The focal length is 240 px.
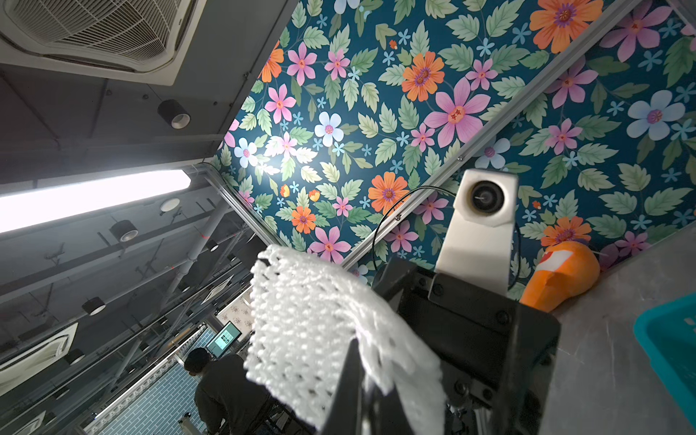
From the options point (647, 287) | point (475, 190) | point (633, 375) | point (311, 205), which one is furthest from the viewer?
point (311, 205)

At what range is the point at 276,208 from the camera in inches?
31.46

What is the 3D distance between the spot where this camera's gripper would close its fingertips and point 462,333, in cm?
9.6

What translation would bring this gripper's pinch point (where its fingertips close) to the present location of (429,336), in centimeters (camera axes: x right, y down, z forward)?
(4.7, 2.9, 7.2)

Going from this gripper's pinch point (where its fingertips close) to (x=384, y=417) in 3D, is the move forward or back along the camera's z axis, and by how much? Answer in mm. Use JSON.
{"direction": "back", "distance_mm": 36}

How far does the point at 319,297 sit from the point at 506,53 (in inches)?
25.14

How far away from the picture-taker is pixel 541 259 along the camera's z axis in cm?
63.0

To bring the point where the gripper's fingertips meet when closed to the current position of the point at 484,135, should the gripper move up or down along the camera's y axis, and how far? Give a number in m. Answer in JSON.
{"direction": "up", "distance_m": 0.213}

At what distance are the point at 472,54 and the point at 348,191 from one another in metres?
0.426

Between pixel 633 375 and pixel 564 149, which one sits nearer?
pixel 633 375

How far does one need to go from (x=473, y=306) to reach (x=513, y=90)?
1.827ft

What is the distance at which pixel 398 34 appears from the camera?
1.846 ft

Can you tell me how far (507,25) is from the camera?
509 mm

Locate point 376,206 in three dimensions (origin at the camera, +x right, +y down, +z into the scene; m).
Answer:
(0.050, -0.016, 0.705)

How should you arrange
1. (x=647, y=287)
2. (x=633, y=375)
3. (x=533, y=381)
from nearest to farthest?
(x=533, y=381) < (x=633, y=375) < (x=647, y=287)

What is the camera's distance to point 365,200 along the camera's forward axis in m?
0.709

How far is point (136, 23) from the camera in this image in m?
1.215

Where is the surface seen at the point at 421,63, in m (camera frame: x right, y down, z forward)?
(0.144, -0.324, 0.570)

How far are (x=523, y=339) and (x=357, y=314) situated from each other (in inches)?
3.78

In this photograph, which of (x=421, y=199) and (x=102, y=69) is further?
(x=102, y=69)

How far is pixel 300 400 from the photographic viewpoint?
0.101 meters

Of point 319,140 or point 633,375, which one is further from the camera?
point 319,140

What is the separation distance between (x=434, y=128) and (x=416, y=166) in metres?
0.096

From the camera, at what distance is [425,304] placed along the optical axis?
0.175 m

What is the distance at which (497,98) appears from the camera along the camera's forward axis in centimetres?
55.1

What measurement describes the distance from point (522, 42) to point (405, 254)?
21.29 inches

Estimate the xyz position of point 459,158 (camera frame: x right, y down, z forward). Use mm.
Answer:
(236, -118, 575)
